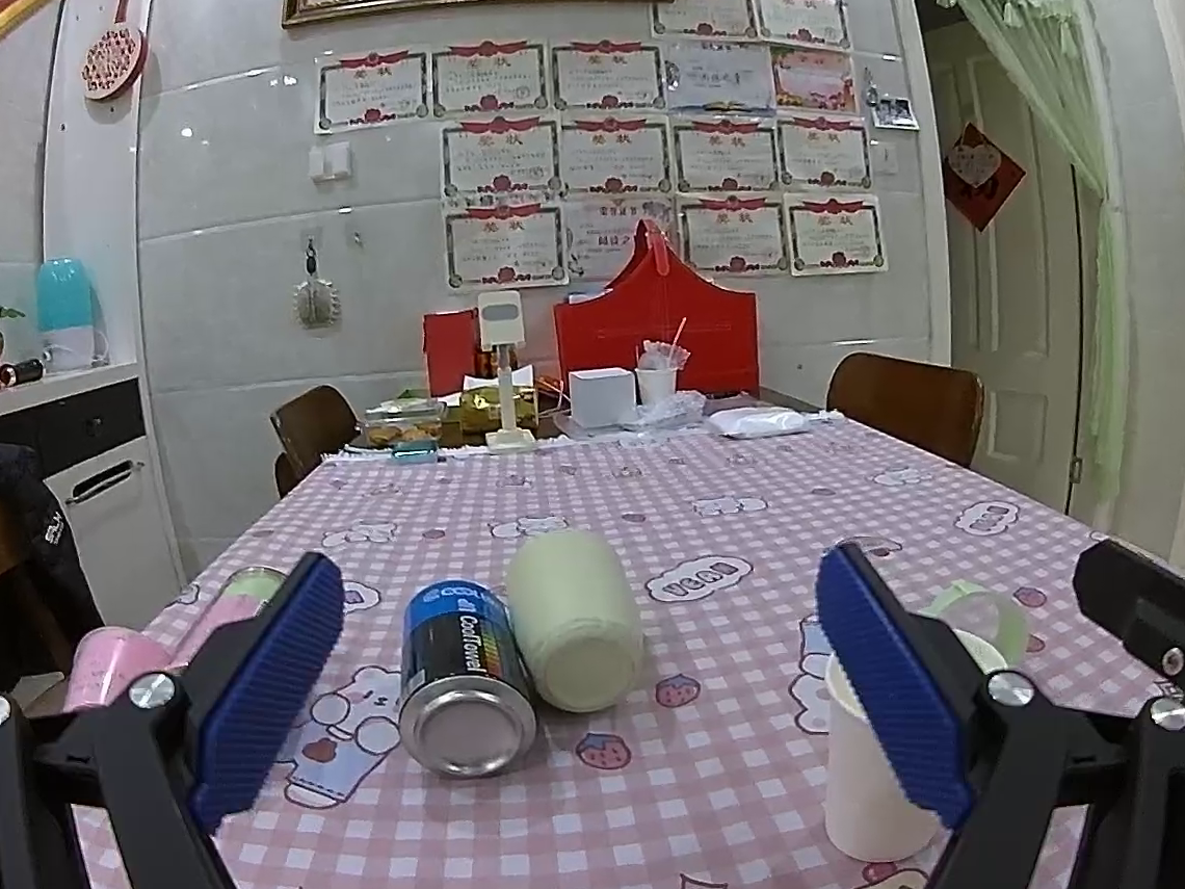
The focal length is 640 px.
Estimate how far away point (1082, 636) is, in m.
0.297
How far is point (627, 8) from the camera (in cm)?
137.4
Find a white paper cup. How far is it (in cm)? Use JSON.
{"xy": [874, 822], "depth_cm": 18.2}
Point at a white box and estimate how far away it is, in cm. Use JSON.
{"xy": [603, 395], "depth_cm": 107.1}
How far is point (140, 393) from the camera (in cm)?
135.8
